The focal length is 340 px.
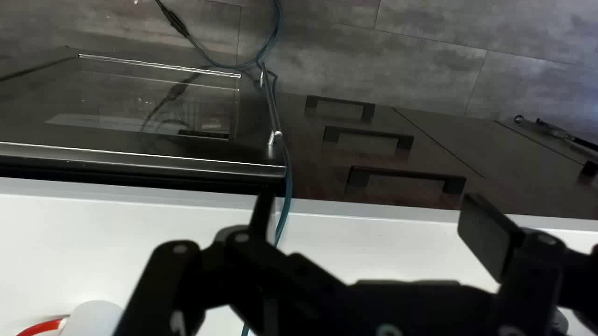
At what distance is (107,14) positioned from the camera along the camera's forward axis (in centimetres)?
139.1

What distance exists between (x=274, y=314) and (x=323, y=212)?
389 millimetres

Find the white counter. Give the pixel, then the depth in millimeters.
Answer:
(365, 247), 504 millimeters

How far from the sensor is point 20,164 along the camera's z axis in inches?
18.20

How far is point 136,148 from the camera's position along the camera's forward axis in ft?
1.716

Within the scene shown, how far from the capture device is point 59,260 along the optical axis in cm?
46.4

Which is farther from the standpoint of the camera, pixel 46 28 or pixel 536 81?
pixel 536 81

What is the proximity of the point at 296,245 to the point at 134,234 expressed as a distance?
218 mm

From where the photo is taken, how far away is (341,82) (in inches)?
61.07

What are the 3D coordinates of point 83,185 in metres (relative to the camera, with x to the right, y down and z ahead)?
(-0.282, 0.023, 0.453)

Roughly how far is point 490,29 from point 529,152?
733mm

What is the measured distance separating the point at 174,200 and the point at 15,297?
26.7 centimetres

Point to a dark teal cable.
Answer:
(289,179)

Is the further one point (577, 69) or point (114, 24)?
point (577, 69)

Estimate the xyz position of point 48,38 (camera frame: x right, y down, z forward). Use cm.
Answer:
(-101.5, -52.7, 140.2)

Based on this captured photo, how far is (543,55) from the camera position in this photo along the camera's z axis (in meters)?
1.604

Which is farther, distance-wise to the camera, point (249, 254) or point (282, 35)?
point (282, 35)

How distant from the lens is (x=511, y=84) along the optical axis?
1.638 meters

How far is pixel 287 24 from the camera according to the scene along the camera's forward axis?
4.741 ft
